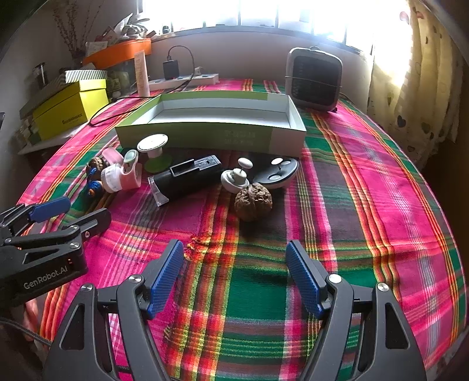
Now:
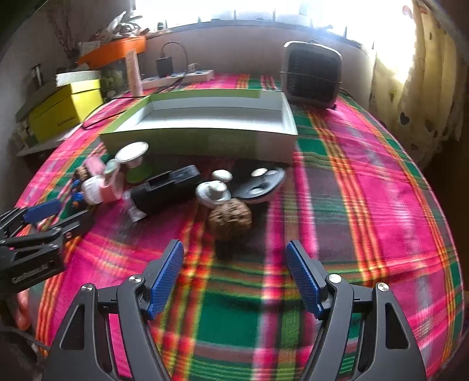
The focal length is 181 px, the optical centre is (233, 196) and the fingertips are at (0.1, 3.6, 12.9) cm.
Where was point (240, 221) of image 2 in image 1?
[265, 201]
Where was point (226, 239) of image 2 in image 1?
[251, 218]
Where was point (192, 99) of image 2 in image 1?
[202, 100]
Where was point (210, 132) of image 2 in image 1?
[226, 126]
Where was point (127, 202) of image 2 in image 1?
[148, 189]
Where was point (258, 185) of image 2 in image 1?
[276, 172]
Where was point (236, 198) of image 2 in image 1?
[258, 183]
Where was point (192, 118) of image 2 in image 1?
[203, 116]
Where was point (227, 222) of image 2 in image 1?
[254, 201]
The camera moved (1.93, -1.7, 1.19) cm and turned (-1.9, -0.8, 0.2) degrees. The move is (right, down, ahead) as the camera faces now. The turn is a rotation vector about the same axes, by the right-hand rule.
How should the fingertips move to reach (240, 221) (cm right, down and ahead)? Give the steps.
Same point in image 1: (265, 201)
Lens distortion: small
Corrected for the turn = (265, 201) rotated by (1.9, 0.8, -0.2) degrees = (268, 195)
Shift in x = 268 - 240 = 28 px
Pixels from centre = 268 - 233 = 35 px
Depth = (focal length * move right - pixels from centre * move ahead) / shift = (181 * 1.93 - 35 * 1.19) / 28 = (349.33 - 41.65) / 28 = 307.68 / 28 = 11.0 cm
Right of the camera = (x - centre x) * depth / focal length = (240 - 233) * 11.0 / 181 = 0.4 cm
Down from the camera = (y - centre y) * depth / focal length = (221 - 196) * 11.0 / 181 = 1.5 cm
From the fingertips = (right, down, depth) - fingertips = (0.4, 1.5, 11.0) - (0.1, 3.6, 12.9) = (0.3, -2.1, -1.9) cm
Between the fingers? no
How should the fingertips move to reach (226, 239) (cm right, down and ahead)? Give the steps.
Same point in image 1: (251, 218)
Lens distortion: small
Corrected for the turn = (251, 218) rotated by (1.9, 0.8, -0.2) degrees = (254, 212)
Shift in x = 254 - 226 = 28 px
Pixels from centre = 254 - 233 = 21 px
Depth = (focal length * move right - pixels from centre * move ahead) / shift = (181 * 1.93 - 21 * 1.19) / 28 = (349.33 - 24.99) / 28 = 324.34 / 28 = 11.6 cm
Right of the camera = (x - centre x) * depth / focal length = (226 - 233) * 11.6 / 181 = -0.4 cm
Down from the camera = (y - centre y) * depth / focal length = (239 - 196) * 11.6 / 181 = 2.8 cm
From the fingertips = (right, down, depth) - fingertips = (-0.4, 2.8, 11.6) - (0.1, 3.6, 12.9) = (-0.5, -0.8, -1.3) cm
Between the fingers? maybe
